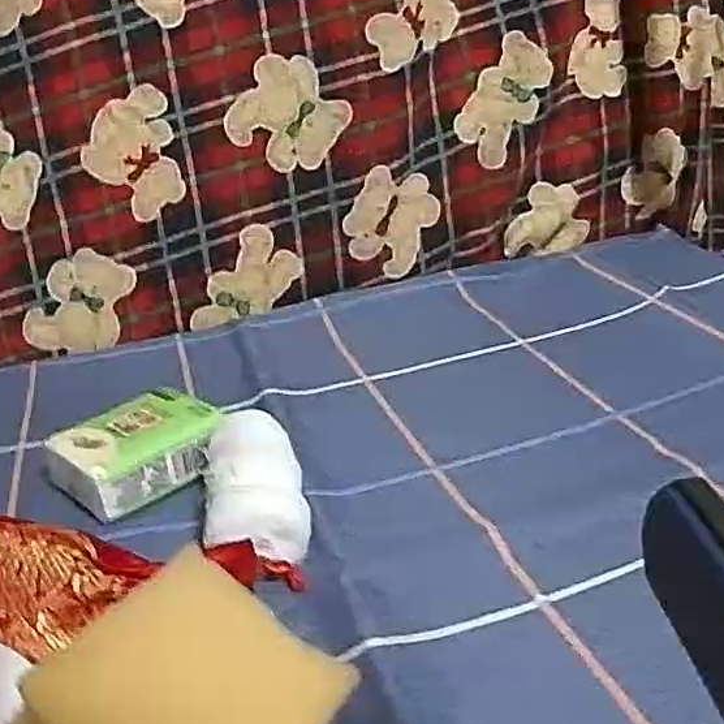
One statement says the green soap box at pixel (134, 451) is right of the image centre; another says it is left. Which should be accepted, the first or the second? The second
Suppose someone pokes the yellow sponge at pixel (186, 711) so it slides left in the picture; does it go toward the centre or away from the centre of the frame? Away from the centre
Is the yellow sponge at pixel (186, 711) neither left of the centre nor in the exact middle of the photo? No
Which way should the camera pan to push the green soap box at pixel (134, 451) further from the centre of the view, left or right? Right
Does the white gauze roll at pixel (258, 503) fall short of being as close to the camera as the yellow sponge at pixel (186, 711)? Yes
